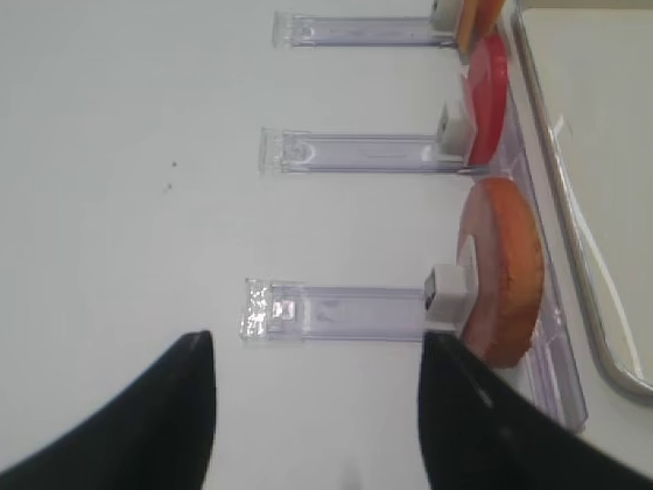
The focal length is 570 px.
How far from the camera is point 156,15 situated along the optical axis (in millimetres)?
495

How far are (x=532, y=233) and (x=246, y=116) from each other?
0.25 metres

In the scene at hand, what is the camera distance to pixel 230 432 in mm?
308

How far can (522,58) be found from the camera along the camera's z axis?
45.7cm

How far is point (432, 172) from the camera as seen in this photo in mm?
402

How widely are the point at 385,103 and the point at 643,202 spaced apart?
191mm

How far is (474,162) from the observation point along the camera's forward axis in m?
0.39

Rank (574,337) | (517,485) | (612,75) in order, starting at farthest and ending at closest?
(612,75) → (574,337) → (517,485)

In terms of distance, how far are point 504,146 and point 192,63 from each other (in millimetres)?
254

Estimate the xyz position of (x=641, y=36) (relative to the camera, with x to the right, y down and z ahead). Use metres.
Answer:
(0.259, -0.171, 0.474)

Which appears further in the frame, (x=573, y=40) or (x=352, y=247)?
(x=573, y=40)

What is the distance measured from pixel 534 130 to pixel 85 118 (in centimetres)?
33.7

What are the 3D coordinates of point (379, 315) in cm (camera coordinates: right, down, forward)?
(3.2, 4.2, 34.3)

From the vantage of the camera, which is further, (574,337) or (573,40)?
(573,40)

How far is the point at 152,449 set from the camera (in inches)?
3.18

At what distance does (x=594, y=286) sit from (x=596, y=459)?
0.30 m

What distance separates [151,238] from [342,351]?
14.6 centimetres

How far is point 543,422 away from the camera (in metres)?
0.08

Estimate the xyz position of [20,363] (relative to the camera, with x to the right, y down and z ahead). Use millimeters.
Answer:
(-175, 67, 328)

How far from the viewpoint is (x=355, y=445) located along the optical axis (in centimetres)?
30.5

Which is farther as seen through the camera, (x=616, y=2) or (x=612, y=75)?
(x=616, y=2)

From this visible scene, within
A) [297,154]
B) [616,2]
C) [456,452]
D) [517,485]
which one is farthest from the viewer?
[616,2]

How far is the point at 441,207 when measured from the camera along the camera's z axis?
1.268ft
